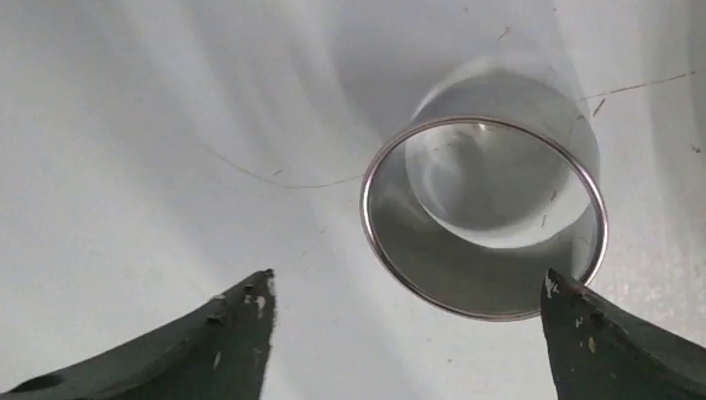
pixel (681,352) camera distance: 83 millimetres
farther from camera (pixel (383,258) vs pixel (236,148)): Pixel (236,148)
estimated 3D distance, pixel (681,352) to pixel (616,116): 96 millimetres
pixel (328,283) z-depth: 229 millimetres
pixel (416,95) camera distance: 173 millimetres
distance pixel (236,148) to pixel (328,283): 69 millimetres
